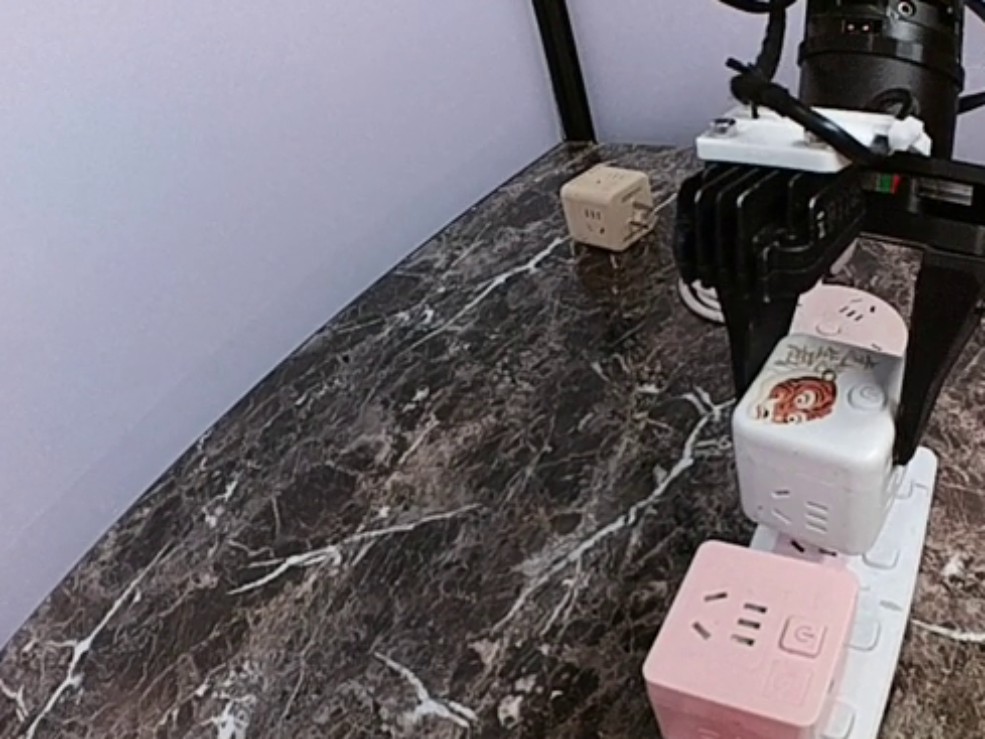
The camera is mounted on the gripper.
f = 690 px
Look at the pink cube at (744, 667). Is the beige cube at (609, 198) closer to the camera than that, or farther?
Farther.

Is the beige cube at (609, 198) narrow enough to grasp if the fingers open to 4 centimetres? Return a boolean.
False

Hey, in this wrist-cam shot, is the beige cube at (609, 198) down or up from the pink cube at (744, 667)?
Up.

